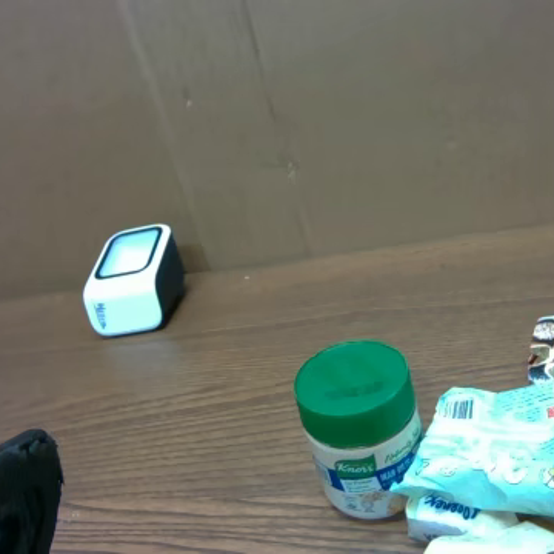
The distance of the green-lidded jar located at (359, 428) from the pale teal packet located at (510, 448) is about 7.3 centimeters.
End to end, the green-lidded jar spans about 10.2 centimeters.
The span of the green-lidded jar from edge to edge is 6.2 centimeters.
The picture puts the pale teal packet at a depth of 24.0 centimeters.
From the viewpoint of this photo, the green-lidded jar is 25.3 centimeters away.
